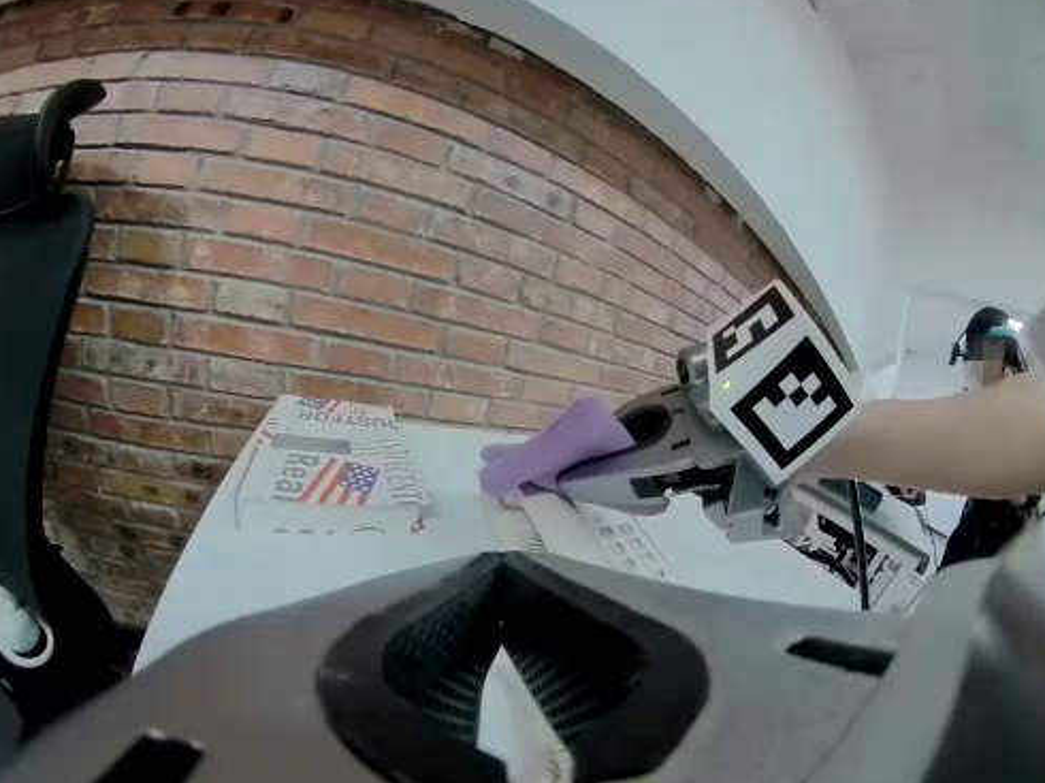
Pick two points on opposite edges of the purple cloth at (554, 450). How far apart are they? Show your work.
Physical span: about 11.1 cm
Edges: (483, 488), (615, 418)
Span in the image = sqrt((615 - 483)^2 + (488 - 418)^2) = 149 px
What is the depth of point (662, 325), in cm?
73.0
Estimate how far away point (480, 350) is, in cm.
57.2
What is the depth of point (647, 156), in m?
0.571
